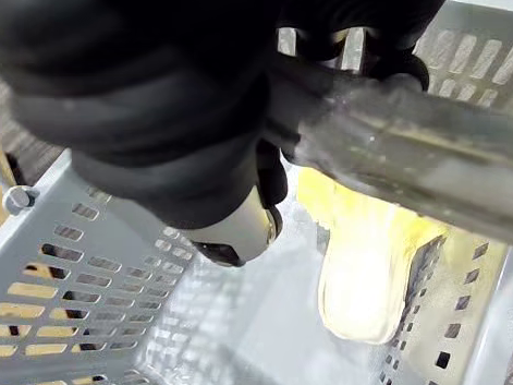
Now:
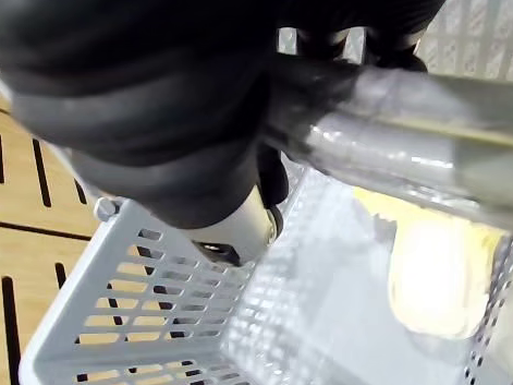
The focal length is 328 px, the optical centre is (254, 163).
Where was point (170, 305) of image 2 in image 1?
[82, 314]
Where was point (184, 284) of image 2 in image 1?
[102, 289]
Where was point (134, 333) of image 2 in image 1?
[35, 345]
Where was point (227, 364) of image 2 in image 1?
[142, 378]
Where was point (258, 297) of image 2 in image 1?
[185, 305]
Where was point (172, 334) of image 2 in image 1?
[81, 346]
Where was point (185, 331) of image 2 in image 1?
[97, 342]
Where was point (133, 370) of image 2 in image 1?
out of view
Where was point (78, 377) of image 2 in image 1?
out of view
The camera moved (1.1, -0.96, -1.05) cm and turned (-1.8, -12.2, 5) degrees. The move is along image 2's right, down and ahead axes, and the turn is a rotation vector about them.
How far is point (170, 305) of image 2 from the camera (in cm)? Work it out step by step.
Same point in image 1: (82, 314)
Lens distortion: small
Corrected for the turn = (82, 314) rotated by (1.8, 12.2, -5) degrees = (176, 301)
Parallax in x = 176 − 170 = 6 px, too small to triangulate
Depth ≈ 32.7 cm
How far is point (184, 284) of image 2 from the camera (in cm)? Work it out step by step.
Same point in image 1: (102, 289)
Lens distortion: small
Corrected for the turn = (102, 289) rotated by (1.8, 12.2, -5) degrees = (191, 278)
Parallax in x = 191 − 184 = 7 px, too small to triangulate
Depth ≈ 31.5 cm
